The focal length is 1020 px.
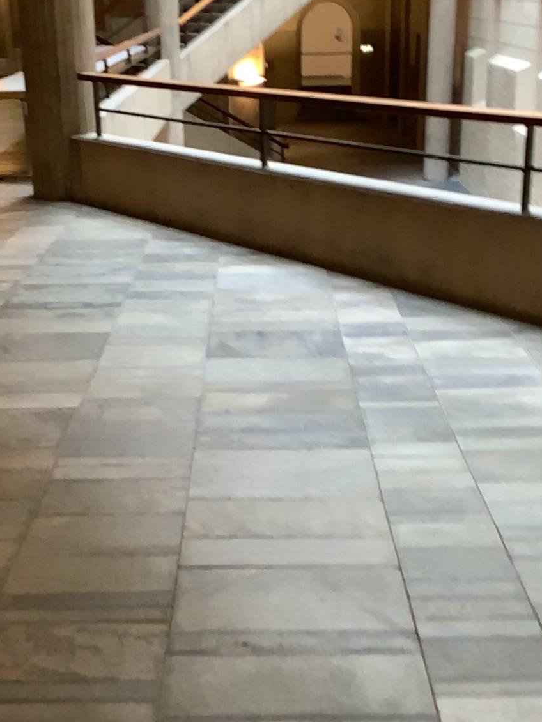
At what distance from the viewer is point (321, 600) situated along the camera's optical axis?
2638mm

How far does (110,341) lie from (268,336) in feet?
2.31

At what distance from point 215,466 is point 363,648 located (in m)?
1.04

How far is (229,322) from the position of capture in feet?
15.6

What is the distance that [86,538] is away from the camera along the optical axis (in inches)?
115

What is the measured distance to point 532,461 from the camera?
11.1 feet

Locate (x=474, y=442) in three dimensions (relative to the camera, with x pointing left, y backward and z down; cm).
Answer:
(-70, -352, 28)

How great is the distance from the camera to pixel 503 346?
14.5ft

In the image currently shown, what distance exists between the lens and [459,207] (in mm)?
4841

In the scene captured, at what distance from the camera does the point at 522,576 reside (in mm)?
2735

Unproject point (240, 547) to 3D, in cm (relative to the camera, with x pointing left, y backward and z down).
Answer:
(9, -288, 52)

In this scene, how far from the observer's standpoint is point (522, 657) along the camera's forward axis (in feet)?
7.93

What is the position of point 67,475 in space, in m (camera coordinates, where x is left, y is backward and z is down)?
(0.66, -3.31, 0.37)

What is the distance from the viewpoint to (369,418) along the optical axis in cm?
372
